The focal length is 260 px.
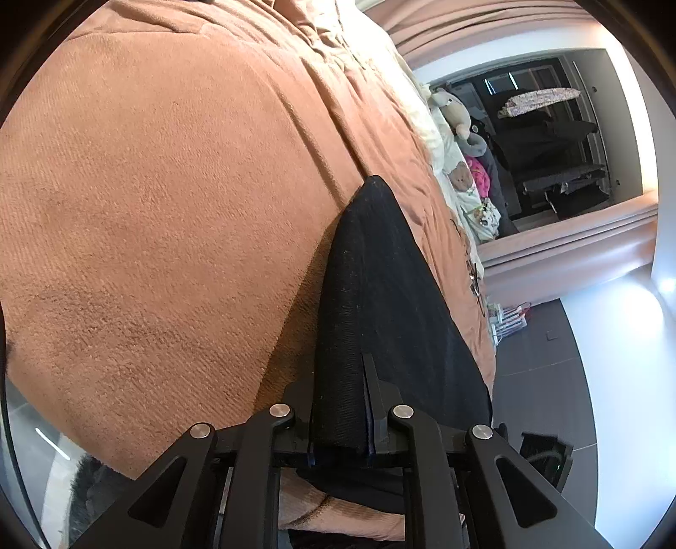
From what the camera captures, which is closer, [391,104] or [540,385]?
[391,104]

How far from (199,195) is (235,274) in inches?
1.81

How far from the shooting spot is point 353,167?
0.944 feet

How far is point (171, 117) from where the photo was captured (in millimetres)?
100

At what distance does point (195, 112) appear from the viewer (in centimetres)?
11.4

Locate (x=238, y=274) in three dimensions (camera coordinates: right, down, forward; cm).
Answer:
(-5.1, -0.9, 12.5)

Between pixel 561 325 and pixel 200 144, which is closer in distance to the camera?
pixel 200 144

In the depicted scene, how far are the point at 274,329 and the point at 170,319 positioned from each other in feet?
0.189

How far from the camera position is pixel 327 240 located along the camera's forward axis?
19.9cm

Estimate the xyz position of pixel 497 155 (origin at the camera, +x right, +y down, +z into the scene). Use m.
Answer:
(1.240, -1.067, 1.553)

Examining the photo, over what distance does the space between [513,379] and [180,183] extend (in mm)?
2095

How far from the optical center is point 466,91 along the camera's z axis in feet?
5.220

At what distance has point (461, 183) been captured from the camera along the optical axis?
148.0 centimetres

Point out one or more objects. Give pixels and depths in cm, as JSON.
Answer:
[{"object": "rust-brown blanket", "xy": [160, 202], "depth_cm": 9.4}]

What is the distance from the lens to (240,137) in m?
0.144

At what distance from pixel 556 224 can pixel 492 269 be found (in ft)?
2.036

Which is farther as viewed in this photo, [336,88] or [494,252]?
[494,252]

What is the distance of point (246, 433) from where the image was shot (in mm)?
64
